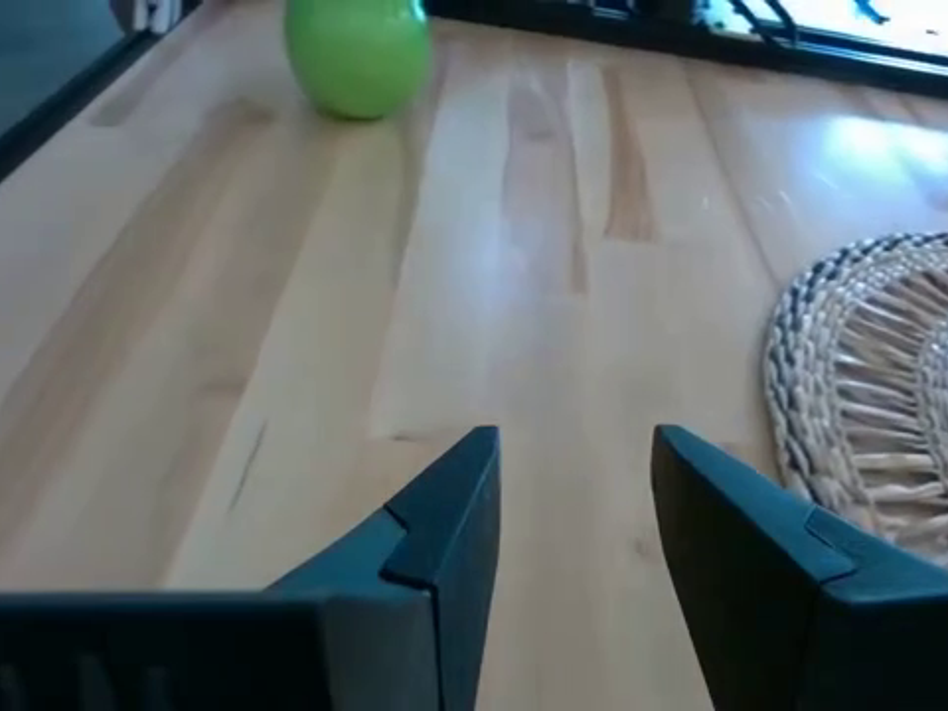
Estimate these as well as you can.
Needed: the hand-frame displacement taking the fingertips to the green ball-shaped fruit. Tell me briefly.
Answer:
Go 105mm left, 95mm up and 281mm forward.
